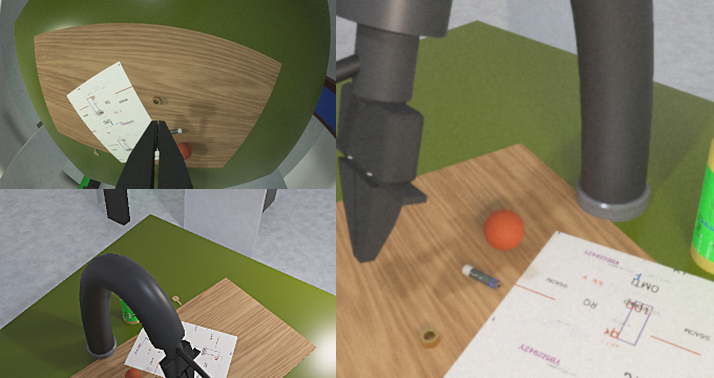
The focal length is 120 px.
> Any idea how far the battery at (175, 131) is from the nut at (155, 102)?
85mm.
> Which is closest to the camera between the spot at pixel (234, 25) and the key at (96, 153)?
The spot at pixel (234, 25).
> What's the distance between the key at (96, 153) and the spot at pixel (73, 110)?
196mm.
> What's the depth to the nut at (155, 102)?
239mm.
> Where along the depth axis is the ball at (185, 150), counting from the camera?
259mm.
